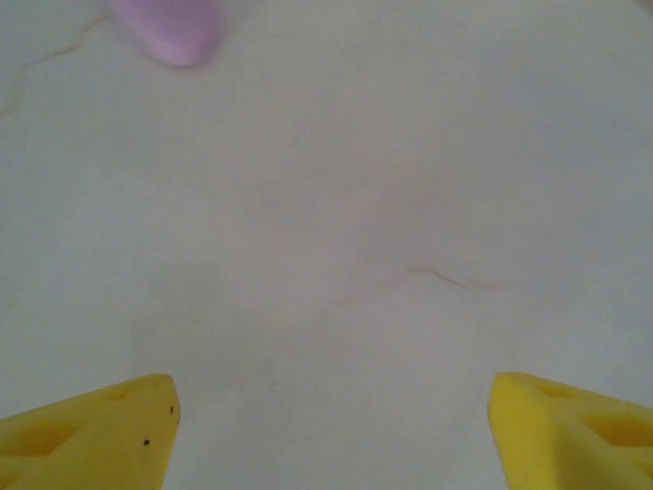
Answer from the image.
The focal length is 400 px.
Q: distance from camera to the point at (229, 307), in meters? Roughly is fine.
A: 0.21
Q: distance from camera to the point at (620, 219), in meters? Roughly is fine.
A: 0.30
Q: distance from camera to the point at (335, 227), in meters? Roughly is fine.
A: 0.23
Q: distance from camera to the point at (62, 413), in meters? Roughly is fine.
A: 0.07
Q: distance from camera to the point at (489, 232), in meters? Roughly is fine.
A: 0.26
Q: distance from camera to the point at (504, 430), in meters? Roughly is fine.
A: 0.08
